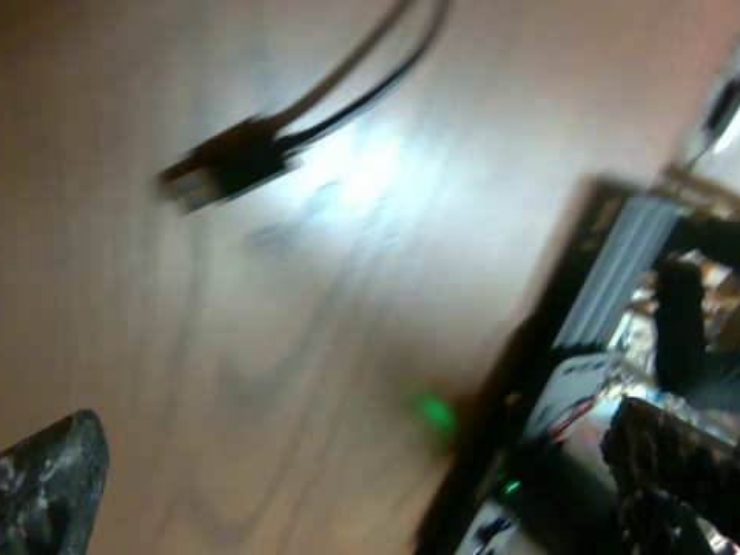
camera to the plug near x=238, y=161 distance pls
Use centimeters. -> Roughly 16.6 centimeters from the viewpoint.
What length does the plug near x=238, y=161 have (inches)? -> Looks like 1.6 inches.
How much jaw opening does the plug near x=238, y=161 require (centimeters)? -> Just about 2.0 centimeters.
